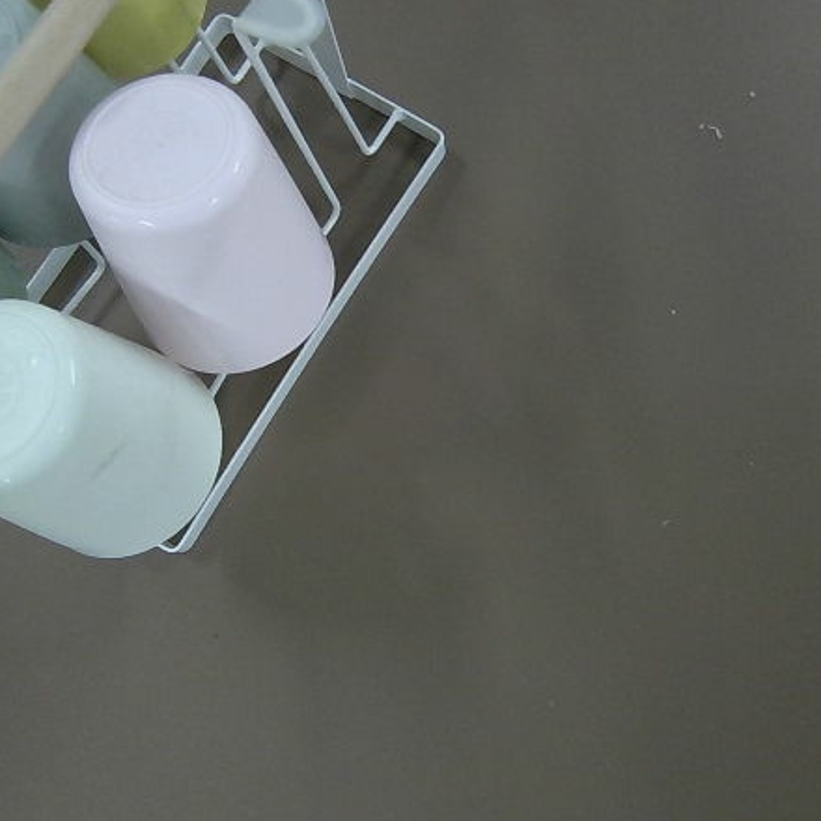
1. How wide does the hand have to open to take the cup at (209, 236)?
6.1 centimetres
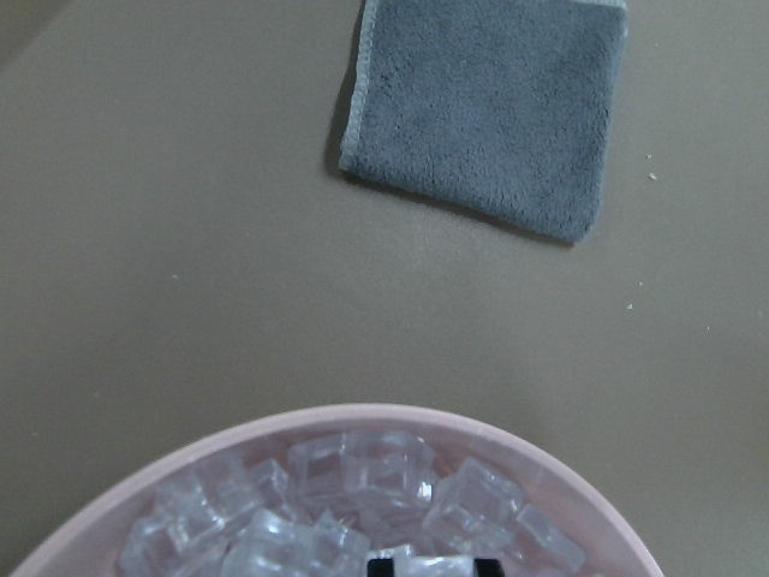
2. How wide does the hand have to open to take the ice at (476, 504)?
2.7 centimetres
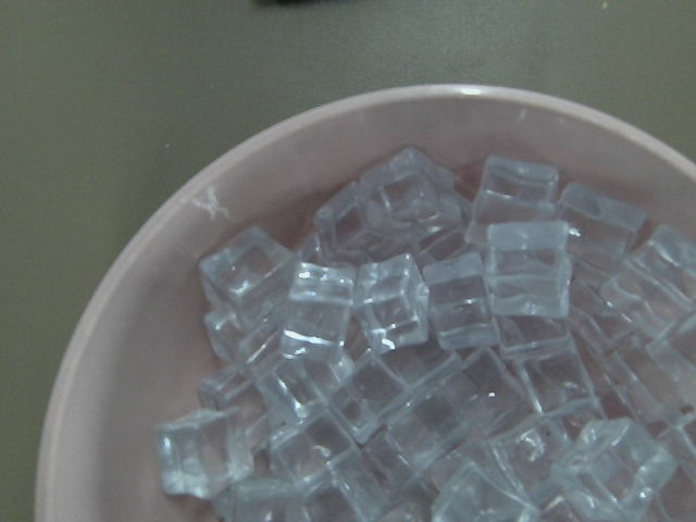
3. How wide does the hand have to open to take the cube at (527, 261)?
2.4 centimetres
